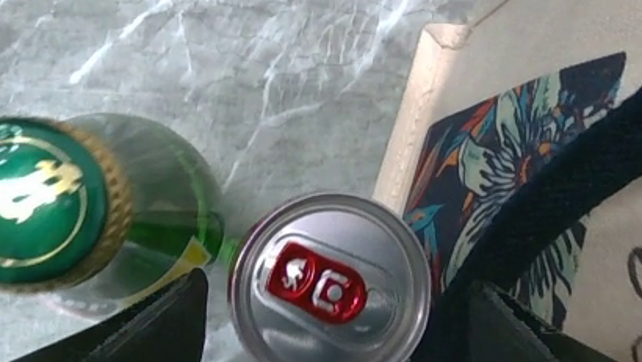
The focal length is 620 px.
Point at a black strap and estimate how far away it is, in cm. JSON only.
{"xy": [633, 148], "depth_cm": 11.5}
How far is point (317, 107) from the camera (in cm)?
29.0
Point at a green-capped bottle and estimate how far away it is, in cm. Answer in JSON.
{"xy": [93, 210], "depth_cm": 9.2}
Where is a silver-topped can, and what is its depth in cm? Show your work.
Location: (329, 289)
Edges: (243, 248), (420, 336)
Span in pixels = √((420 - 243)² + (336 - 248)²) = 198 px
Physical span ≈ 5.0 cm
Distance = focal length · physical span / span in pixels = 620 · 5.0 / 198 = 15.7 cm
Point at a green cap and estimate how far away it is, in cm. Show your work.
Location: (27, 195)
Edges: (27, 118), (27, 289)
Span in pixels = 289 - 118 = 171 px
Physical span ≈ 2.5 cm
Distance = focal length · physical span / span in pixels = 620 · 2.5 / 171 = 9.1 cm
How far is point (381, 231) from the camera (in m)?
0.159
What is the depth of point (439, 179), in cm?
22.6
